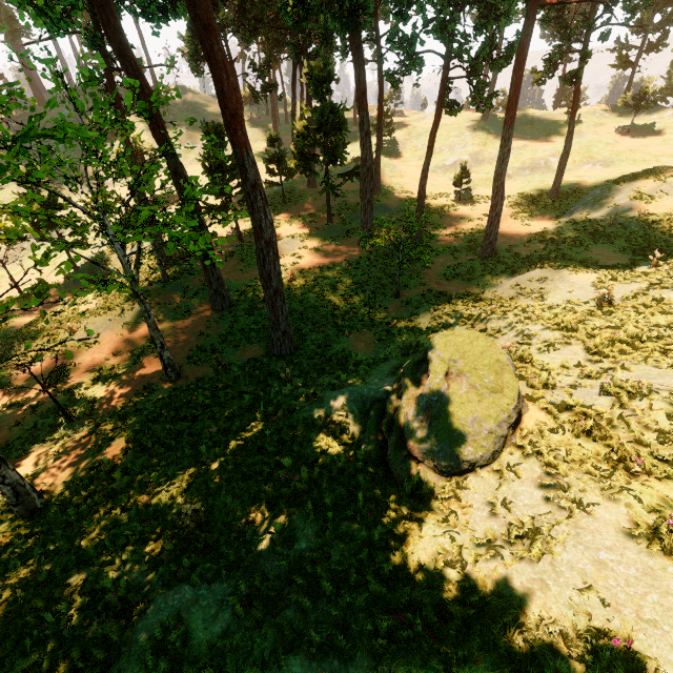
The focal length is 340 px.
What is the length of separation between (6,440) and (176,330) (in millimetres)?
8326

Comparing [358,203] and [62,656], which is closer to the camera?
[62,656]

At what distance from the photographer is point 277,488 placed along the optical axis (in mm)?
8273

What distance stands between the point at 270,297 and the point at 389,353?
18.8ft

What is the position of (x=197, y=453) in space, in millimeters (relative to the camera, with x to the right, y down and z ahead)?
(-4228, 3558, 10211)

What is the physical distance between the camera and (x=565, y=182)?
32656 mm

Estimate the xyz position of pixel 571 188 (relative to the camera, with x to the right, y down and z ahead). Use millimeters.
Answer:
(21662, -13618, 31016)

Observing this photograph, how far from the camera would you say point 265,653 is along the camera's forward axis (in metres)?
5.12

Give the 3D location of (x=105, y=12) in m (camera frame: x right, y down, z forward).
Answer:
(-8.47, -11.91, 12.35)

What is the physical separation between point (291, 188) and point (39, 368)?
27.4 meters

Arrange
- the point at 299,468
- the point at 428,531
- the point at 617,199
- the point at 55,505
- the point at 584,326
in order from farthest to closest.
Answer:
1. the point at 617,199
2. the point at 584,326
3. the point at 55,505
4. the point at 299,468
5. the point at 428,531

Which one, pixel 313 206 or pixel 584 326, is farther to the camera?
pixel 313 206

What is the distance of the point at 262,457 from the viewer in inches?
368

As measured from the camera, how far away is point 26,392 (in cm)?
1675

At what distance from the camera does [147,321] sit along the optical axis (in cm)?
1382

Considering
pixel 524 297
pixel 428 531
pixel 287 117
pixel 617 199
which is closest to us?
pixel 428 531

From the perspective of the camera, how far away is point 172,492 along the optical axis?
30.9ft

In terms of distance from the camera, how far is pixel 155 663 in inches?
221

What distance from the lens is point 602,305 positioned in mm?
12750

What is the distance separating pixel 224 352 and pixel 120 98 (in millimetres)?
21772

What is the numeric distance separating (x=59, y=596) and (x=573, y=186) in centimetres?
4192

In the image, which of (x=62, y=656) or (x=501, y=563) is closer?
(x=501, y=563)

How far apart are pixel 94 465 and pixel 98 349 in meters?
9.89
